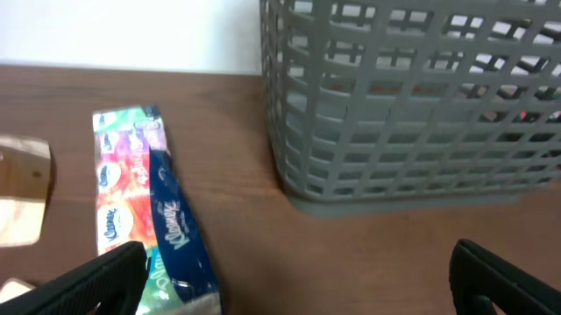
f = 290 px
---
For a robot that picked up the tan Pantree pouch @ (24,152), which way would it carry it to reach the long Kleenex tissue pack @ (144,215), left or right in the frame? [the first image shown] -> Right.
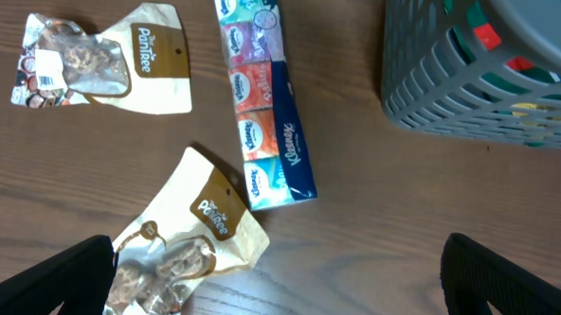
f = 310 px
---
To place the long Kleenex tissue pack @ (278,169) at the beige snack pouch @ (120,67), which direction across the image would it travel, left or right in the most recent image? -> Left.
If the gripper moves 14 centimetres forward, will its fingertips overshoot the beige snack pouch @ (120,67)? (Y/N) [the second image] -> N.
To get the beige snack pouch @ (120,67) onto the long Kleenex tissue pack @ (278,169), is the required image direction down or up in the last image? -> Down.
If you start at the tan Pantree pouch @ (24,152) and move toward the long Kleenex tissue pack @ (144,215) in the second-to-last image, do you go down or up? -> Down.
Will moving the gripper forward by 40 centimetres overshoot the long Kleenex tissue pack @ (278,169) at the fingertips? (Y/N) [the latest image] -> Y.
